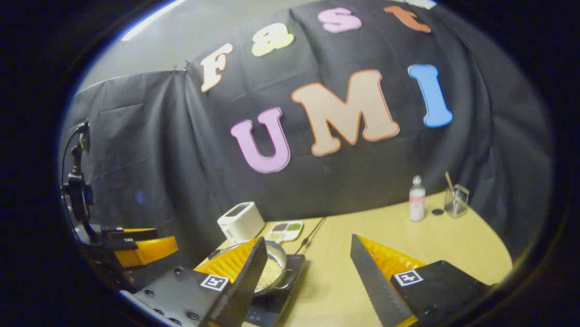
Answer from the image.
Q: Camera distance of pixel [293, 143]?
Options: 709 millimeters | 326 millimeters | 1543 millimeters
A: 709 millimeters
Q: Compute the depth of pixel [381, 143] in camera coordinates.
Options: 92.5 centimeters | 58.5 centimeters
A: 58.5 centimeters
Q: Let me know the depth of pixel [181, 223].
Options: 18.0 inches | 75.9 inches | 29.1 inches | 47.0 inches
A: 29.1 inches
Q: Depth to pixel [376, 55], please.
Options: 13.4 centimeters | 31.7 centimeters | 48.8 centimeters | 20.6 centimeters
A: 48.8 centimeters
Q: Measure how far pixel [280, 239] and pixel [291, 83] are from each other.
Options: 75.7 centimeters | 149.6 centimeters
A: 75.7 centimeters
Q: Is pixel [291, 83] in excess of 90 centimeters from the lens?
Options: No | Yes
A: No
